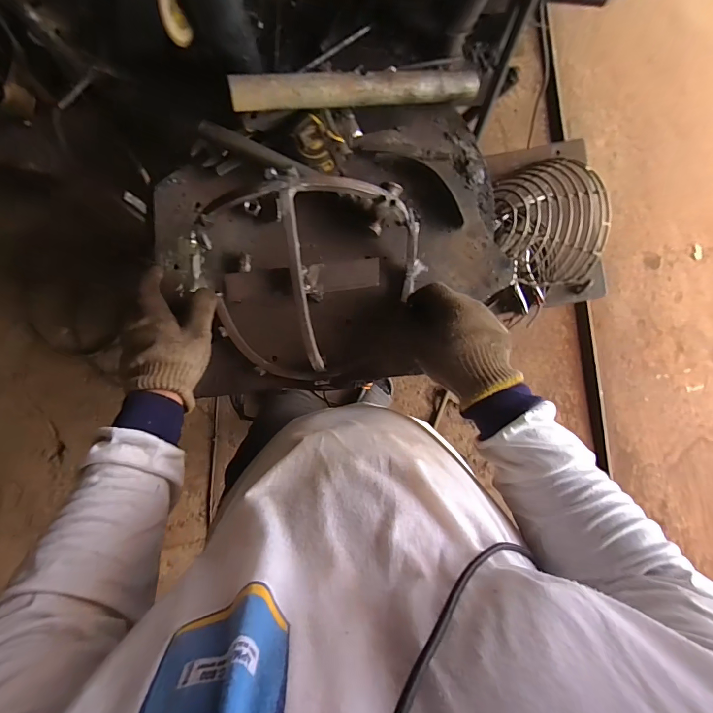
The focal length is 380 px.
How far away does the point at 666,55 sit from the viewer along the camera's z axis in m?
1.126

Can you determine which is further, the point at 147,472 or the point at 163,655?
the point at 147,472

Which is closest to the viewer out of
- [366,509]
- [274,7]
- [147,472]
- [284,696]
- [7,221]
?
[284,696]

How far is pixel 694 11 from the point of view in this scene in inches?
41.78

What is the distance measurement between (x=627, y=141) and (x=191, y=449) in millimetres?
1712

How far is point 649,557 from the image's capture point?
294 mm

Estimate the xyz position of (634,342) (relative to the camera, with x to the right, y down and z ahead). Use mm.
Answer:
(914, -44, 1246)

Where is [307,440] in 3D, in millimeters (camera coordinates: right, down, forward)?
(-41, 71, 320)

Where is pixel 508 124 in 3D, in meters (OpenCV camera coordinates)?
(0.486, -0.739, 1.211)

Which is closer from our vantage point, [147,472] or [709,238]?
[147,472]

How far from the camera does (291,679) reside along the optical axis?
16.4 cm

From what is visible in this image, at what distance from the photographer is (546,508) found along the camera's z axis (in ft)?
1.089

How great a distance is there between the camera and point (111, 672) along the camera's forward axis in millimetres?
180

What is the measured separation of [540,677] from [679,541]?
5.146 feet

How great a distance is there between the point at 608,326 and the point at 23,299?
6.261ft

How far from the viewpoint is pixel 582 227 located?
641 millimetres

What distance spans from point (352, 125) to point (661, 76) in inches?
51.06

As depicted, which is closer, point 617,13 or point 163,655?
point 163,655

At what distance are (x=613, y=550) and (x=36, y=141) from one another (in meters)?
1.648

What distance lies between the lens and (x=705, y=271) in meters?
1.256

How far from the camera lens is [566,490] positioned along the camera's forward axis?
32.5cm

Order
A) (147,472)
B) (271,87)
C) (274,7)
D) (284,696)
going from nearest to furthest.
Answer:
(284,696)
(147,472)
(271,87)
(274,7)

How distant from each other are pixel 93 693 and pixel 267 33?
1.456 m
